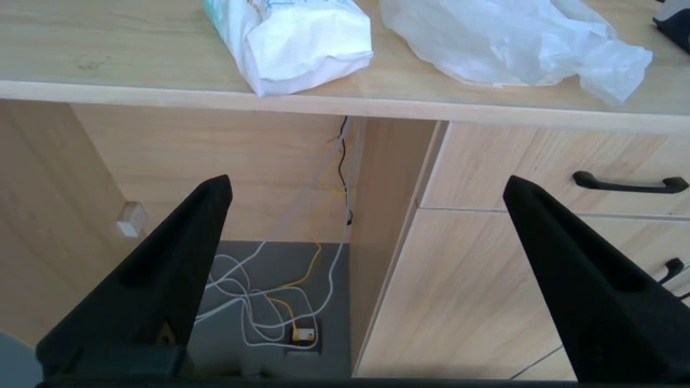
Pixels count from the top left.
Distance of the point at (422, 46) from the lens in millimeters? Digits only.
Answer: 354
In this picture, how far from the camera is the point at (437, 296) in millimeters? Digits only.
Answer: 613
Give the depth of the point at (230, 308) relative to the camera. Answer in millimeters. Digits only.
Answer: 1167
